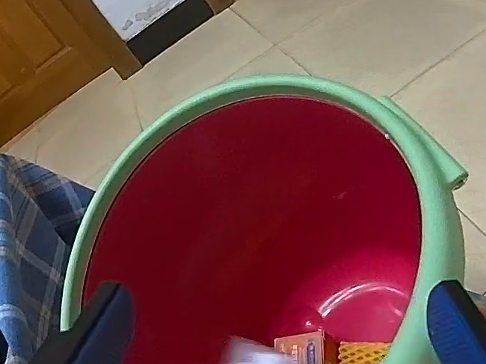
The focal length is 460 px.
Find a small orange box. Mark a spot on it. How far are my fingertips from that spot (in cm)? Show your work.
Where the fingertips would meet: at (282, 292), depth ~ 12.9 cm
Small orange box: at (315, 353), depth ~ 37.9 cm
Ahead = object depth - fingertip depth = 37.9 - 12.9 = 25.0 cm
Right of the fingertips ~ 3.2 cm
Down from the fingertips ~ 12.7 cm
Straight-line distance = sqrt(ahead**2 + right**2 + down**2) = sqrt(25.0**2 + 3.2**2 + 12.7**2) = 28.2 cm
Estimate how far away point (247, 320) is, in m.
0.406
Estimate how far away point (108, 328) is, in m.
0.095
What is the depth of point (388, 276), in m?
0.416
